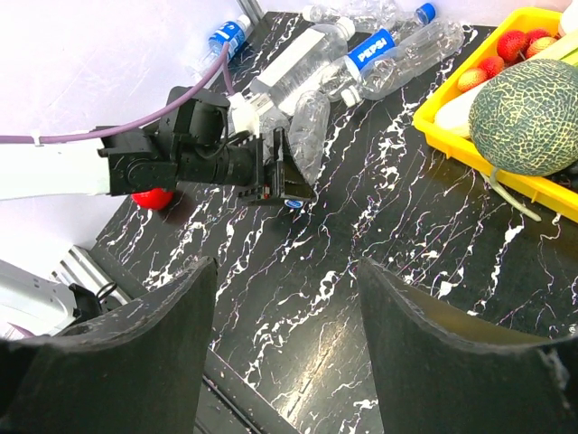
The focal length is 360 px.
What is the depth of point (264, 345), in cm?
51.8
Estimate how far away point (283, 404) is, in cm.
47.3
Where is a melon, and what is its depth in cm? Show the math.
Position in the image: (528, 108)
Endpoints: (523, 62), (523, 174)
Apparent size = 174 - 62 = 112 px
Actual size ≈ 11.0 cm
Depth = focal length * actual size / apparent size = 360 * 11.0 / 112 = 35.4 cm
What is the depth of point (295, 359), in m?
0.491
